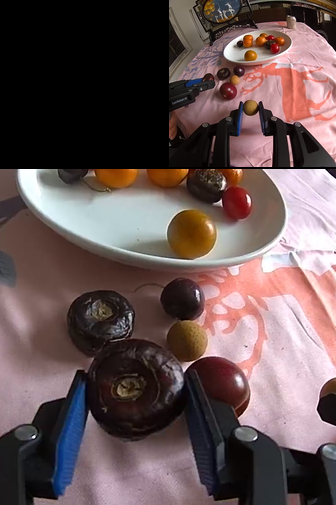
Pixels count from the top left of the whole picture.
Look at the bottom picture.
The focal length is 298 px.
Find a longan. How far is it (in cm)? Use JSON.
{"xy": [187, 339], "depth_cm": 16.9}
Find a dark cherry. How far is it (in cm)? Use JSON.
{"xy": [182, 298], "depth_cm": 17.9}
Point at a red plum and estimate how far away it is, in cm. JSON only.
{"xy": [225, 384], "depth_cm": 13.9}
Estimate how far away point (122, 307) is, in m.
0.176
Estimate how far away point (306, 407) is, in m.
0.170
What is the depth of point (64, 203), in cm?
24.1
